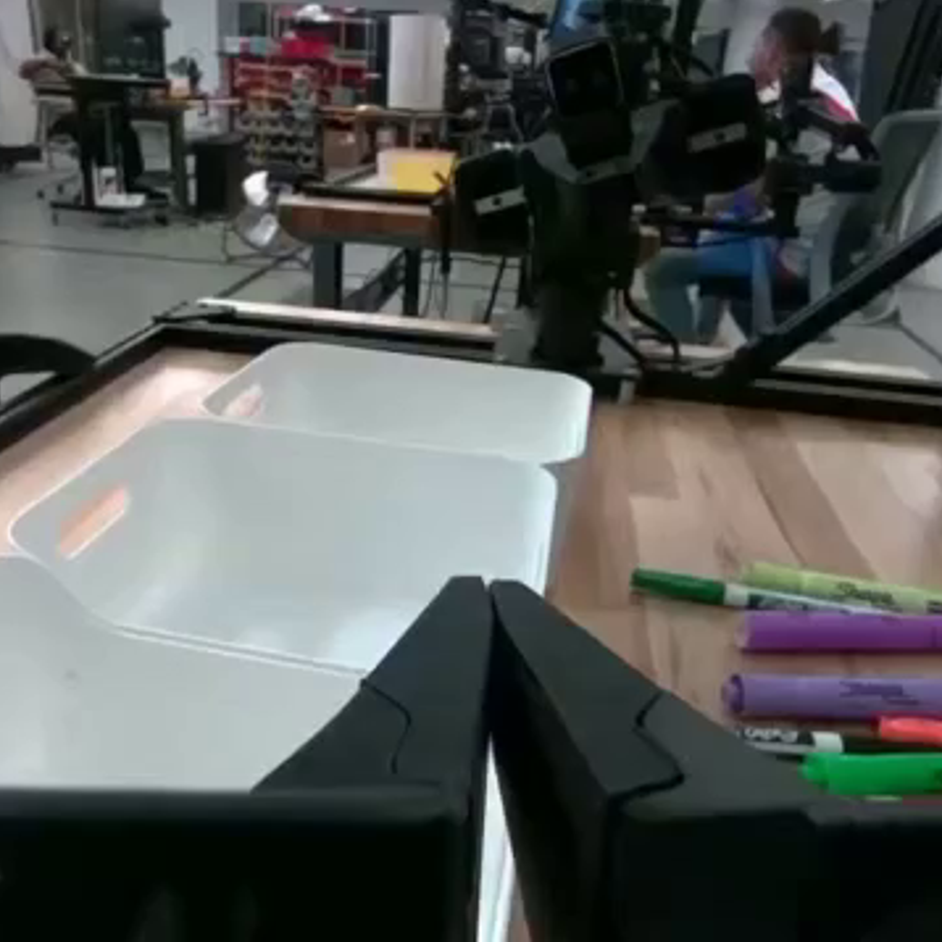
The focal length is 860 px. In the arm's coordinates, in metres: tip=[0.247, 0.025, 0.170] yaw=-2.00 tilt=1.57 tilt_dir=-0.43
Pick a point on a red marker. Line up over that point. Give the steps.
Red marker: pixel (901, 730)
Where the gripper would land: below the picture
Error right in the picture ≈ 0.190 m
Error up in the picture ≈ 0.191 m
Picture right, in the arm's axes = (cos(yaw), sin(yaw)) = (cos(-2.00), sin(-2.00)) = (-0.416, -0.909)
Picture up, in the arm's axes = (-sin(yaw), cos(yaw)) = (0.909, -0.416)
Move = error right * picture right + error up * picture up = 0.190 * (-0.416, -0.909) + 0.191 * (0.909, -0.416) = (0.095, -0.252) m
Target = tip + move = (0.247, 0.025) + (0.095, -0.252) = (0.342, -0.227) m
Length of the move = sqrt(0.095^2 + (-0.252)^2) = 0.269 m
Lined up before moving (within 0.02 m)? 0.269 >= 0.02, so no
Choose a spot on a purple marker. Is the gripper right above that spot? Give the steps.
Purple marker: pixel (761, 695)
Where the gripper would land: below the picture
Error right in the picture ≈ 0.137 m
Error up in the picture ≈ 0.206 m
Picture right, in the arm's axes = (cos(yaw), sin(yaw)) = (cos(-2.00), sin(-2.00)) = (-0.416, -0.909)
Picture up, in the arm's axes = (-sin(yaw), cos(yaw)) = (0.909, -0.416)
Move = error right * picture right + error up * picture up = 0.137 * (-0.416, -0.909) + 0.206 * (0.909, -0.416) = (0.130, -0.210) m
Target = tip + move = (0.247, 0.025) + (0.130, -0.210) = (0.377, -0.185) m
Length of the move = sqrt(0.130^2 + (-0.210)^2) = 0.247 m
Lined up (within 0.02 m)? 0.247 >= 0.02, so no
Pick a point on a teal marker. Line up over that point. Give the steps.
Teal marker: pixel (656, 582)
Where the gripper would land: below the picture
Error right in the picture ≈ 0.116 m
Error up in the picture ≈ 0.299 m
Picture right, in the arm's axes = (cos(yaw), sin(yaw)) = (cos(-2.00), sin(-2.00)) = (-0.416, -0.909)
Picture up, in the arm's axes = (-sin(yaw), cos(yaw)) = (0.909, -0.416)
Move = error right * picture right + error up * picture up = 0.116 * (-0.416, -0.909) + 0.299 * (0.909, -0.416) = (0.224, -0.230) m
Target = tip + move = (0.247, 0.025) + (0.224, -0.230) = (0.471, -0.205) m
Length of the move = sqrt(0.224^2 + (-0.230)^2) = 0.321 m
Lined up before moving (within 0.02 m)? 0.321 >= 0.02, so no
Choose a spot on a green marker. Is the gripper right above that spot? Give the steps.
Green marker: pixel (853, 774)
Where the gripper would land: below the picture
Error right in the picture ≈ 0.156 m
Error up in the picture ≈ 0.162 m
Picture right, in the arm's axes = (cos(yaw), sin(yaw)) = (cos(-2.00), sin(-2.00)) = (-0.416, -0.909)
Picture up, in the arm's axes = (-sin(yaw), cos(yaw)) = (0.909, -0.416)
Move = error right * picture right + error up * picture up = 0.156 * (-0.416, -0.909) + 0.162 * (0.909, -0.416) = (0.082, -0.209) m
Target = tip + move = (0.247, 0.025) + (0.082, -0.209) = (0.329, -0.184) m
Length of the move = sqrt(0.082^2 + (-0.209)^2) = 0.225 m
Lined up (within 0.02 m)? 0.225 >= 0.02, so no
